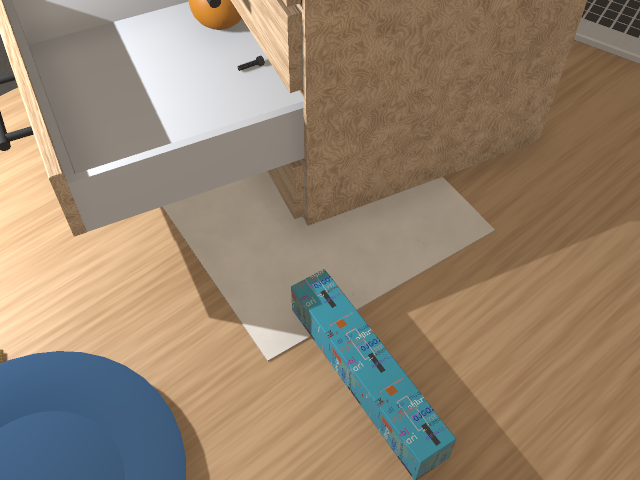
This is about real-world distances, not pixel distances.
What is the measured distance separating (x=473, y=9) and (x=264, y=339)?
35.9 cm

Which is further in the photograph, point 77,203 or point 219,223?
point 219,223

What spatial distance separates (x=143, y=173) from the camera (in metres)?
0.657

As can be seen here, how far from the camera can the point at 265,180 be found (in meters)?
0.845

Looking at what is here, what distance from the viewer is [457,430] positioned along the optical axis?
675 mm

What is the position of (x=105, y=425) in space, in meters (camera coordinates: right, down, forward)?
(-0.191, 0.165, 0.671)

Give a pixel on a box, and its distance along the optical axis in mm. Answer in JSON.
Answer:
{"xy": [372, 375], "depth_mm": 655}

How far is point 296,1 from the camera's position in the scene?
1.923 feet

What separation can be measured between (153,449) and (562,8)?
55.3 cm

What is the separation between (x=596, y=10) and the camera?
39.78 inches

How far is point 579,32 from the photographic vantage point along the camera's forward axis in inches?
38.77

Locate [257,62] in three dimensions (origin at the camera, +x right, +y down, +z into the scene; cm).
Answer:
(-6.7, -18.9, 80.6)

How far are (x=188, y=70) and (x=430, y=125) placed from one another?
0.264 metres

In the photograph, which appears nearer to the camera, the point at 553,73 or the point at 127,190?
the point at 127,190

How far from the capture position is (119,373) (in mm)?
689

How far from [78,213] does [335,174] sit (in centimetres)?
25.2

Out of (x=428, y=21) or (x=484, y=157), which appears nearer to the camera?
(x=428, y=21)

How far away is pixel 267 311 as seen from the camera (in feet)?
2.443
